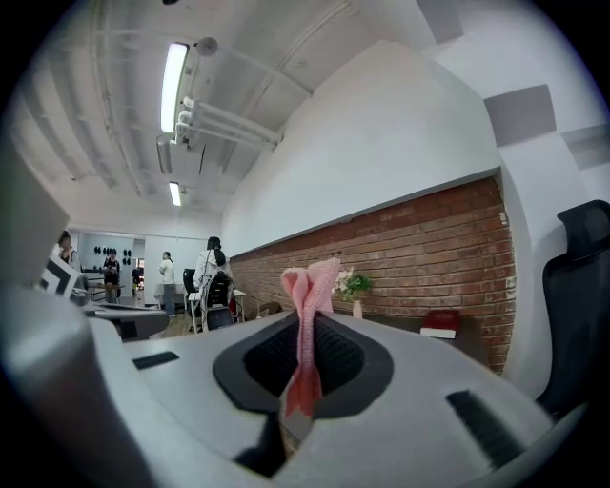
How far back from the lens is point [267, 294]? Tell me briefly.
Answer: The camera is 201.0 cm from point [267, 294].
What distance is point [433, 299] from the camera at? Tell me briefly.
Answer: Around 59.7 cm.
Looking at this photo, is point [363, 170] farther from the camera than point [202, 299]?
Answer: no
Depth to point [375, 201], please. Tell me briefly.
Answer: Roughly 78.0 cm.
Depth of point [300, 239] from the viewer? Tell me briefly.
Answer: The depth is 150.0 cm.
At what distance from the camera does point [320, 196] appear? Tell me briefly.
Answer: Approximately 111.6 cm.
